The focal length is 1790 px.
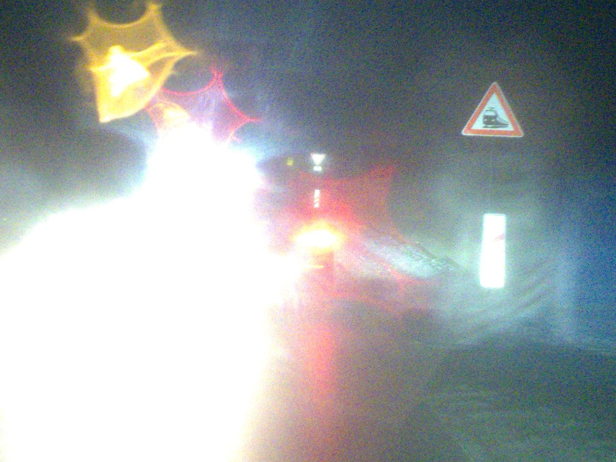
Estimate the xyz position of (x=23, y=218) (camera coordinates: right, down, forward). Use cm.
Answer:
(-960, -41, 6021)

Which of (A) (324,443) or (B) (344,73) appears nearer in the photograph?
(A) (324,443)

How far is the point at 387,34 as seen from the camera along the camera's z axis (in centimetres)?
2439

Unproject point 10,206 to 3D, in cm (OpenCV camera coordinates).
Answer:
(-1003, -81, 6012)

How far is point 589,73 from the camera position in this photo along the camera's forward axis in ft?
79.7

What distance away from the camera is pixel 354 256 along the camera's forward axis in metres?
24.6

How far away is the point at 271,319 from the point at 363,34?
4.10 m

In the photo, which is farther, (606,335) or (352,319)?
(352,319)

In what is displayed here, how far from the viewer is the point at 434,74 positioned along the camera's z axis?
24.5 metres

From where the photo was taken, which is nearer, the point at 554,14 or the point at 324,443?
the point at 324,443

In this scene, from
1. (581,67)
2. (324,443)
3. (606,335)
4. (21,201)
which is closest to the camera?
(324,443)

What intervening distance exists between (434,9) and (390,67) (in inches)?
38.6

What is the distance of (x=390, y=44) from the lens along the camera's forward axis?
2451 cm

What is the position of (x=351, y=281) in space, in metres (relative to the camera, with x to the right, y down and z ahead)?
(0.61, 0.69, 24.72)

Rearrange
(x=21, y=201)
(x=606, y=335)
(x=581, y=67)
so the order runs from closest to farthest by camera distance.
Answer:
(x=606, y=335)
(x=581, y=67)
(x=21, y=201)

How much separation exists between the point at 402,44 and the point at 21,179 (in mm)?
37365

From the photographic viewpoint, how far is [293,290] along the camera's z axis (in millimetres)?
24658

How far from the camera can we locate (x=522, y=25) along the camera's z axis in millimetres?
24318

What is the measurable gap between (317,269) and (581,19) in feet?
16.1

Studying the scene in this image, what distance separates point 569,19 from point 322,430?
42.0 ft

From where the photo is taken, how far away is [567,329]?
2438cm

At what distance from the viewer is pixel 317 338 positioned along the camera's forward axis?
80.8 ft

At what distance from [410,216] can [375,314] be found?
142cm
